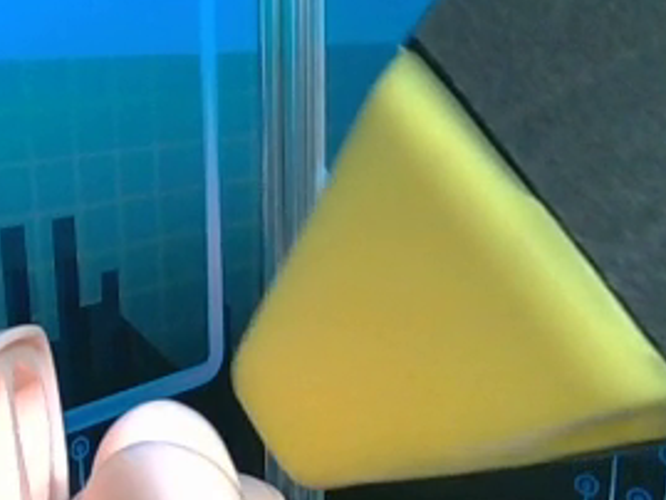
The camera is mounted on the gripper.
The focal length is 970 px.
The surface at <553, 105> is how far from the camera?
Around 7.9 cm.
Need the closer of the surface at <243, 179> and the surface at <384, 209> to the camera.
It's the surface at <384, 209>.
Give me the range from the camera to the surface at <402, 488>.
Roughly 82.4 cm.
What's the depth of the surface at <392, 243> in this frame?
Somewhere near 8.3 cm.
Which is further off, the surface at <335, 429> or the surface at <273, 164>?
The surface at <273, 164> is deeper.
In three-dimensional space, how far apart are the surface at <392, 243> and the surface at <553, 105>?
I get 1.7 cm.
